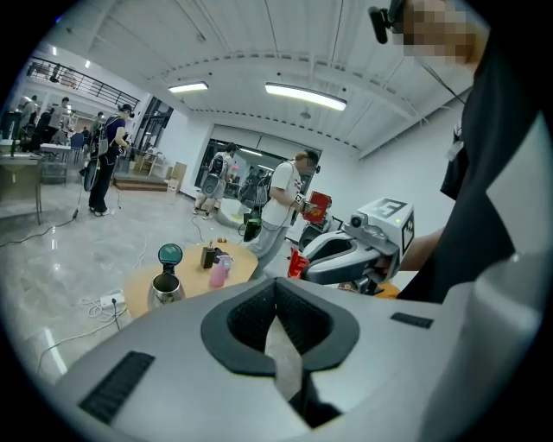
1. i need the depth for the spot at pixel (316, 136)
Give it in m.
2.98
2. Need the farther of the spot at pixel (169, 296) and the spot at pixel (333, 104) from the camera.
spot at pixel (333, 104)
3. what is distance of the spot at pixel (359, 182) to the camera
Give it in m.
2.73
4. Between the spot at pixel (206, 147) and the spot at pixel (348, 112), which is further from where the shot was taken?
spot at pixel (206, 147)
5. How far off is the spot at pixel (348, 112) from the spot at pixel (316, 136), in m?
1.29
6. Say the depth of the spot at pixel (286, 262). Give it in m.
2.26
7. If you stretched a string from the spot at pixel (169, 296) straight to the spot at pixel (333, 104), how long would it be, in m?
2.40
